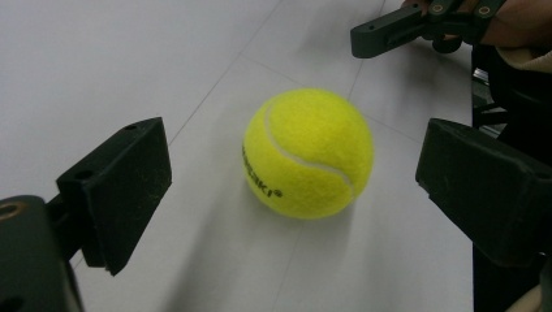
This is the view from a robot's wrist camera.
width (the tennis ball) ... 61 mm
the tennis ball distance to camera ... 116 mm
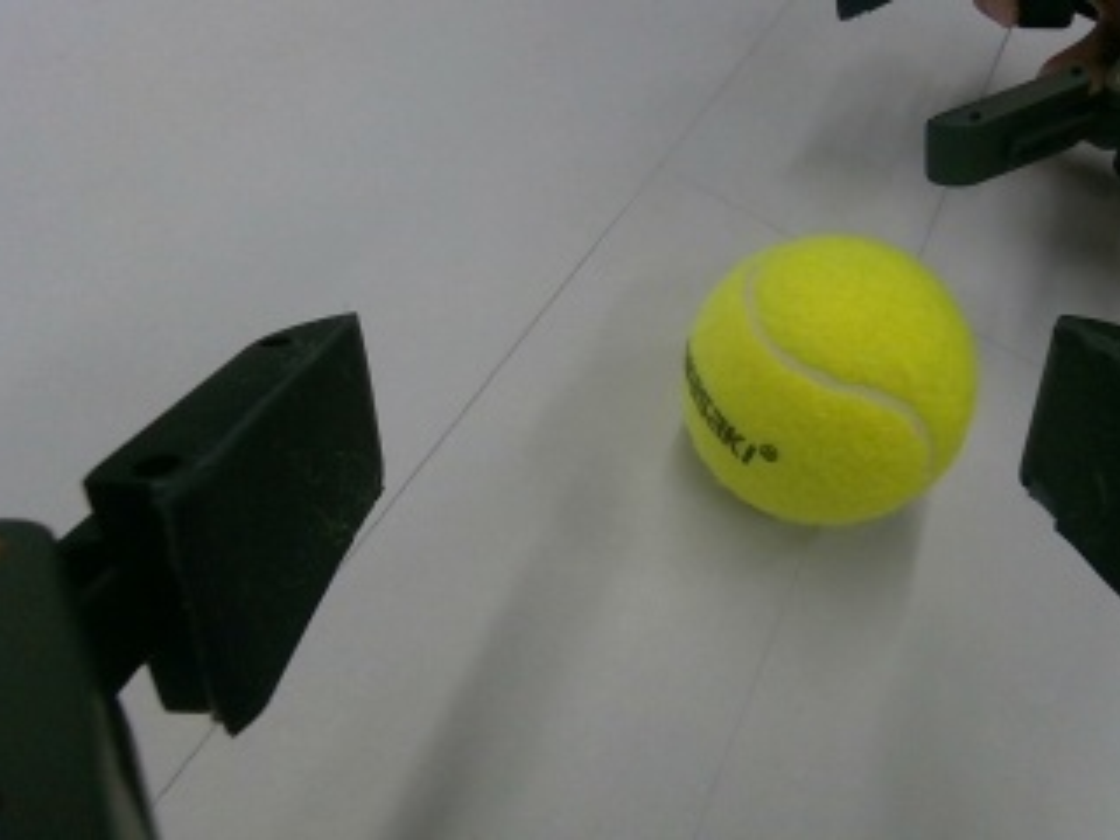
the tennis ball distance to camera ... 146 mm
